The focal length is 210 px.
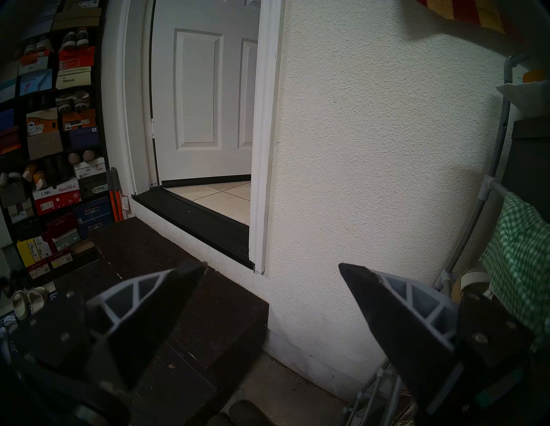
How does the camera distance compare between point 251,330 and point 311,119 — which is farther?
point 251,330

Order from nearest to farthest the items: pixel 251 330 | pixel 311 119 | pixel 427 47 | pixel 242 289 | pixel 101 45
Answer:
1. pixel 427 47
2. pixel 311 119
3. pixel 251 330
4. pixel 242 289
5. pixel 101 45

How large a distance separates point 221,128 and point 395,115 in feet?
3.333

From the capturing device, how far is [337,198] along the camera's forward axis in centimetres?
44.0

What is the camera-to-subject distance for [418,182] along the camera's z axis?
13.54 inches

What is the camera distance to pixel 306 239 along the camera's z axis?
1.702ft

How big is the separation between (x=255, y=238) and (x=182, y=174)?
0.780 m

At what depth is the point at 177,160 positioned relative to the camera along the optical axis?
1.115 m

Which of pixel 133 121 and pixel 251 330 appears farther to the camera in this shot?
pixel 133 121

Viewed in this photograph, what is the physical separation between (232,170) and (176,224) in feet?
1.829

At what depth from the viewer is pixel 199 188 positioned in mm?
1180

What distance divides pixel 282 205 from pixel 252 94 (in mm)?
937

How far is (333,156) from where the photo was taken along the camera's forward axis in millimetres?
417

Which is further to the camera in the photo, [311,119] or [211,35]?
[211,35]

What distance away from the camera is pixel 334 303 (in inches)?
21.01

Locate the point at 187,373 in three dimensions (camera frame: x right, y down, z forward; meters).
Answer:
(-0.278, 0.523, 0.596)

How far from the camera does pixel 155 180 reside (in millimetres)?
1113

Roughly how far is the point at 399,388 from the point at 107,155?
1.631 m

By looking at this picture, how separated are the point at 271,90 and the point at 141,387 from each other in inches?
35.94

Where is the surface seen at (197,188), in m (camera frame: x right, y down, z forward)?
(-0.430, -0.134, 1.177)

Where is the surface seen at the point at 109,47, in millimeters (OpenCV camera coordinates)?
(-821, -827, 802)

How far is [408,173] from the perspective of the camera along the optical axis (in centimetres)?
34.9

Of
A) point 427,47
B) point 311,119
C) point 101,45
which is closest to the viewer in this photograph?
point 427,47
